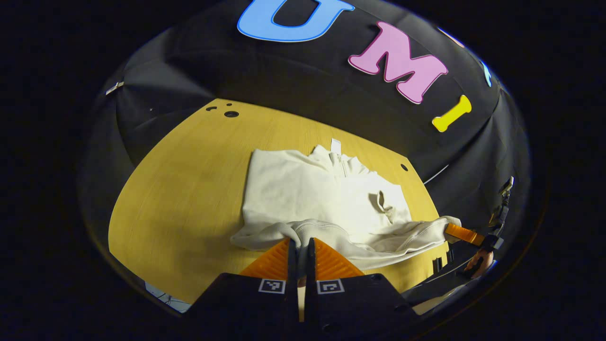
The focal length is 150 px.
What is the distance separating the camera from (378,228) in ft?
1.057

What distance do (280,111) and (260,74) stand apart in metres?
0.216

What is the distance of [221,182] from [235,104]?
46.1 centimetres

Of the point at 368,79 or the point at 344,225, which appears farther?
the point at 368,79

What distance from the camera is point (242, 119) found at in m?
0.497

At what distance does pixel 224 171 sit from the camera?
32.5 cm

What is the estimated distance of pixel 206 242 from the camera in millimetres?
203

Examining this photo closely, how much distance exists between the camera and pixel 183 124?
38.5 centimetres

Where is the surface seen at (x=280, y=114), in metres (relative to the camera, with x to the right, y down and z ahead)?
(-0.095, -0.295, 0.609)

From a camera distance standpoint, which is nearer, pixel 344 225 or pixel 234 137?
pixel 344 225

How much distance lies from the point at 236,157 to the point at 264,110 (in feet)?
1.124

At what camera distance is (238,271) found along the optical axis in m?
0.189

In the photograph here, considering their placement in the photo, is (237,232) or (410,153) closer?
(237,232)

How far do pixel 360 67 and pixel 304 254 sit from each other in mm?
554

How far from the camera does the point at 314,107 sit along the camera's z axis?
563 mm

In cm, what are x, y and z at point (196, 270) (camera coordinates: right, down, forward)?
(-18.0, 18.6, 15.7)

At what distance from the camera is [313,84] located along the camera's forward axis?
17.97 inches
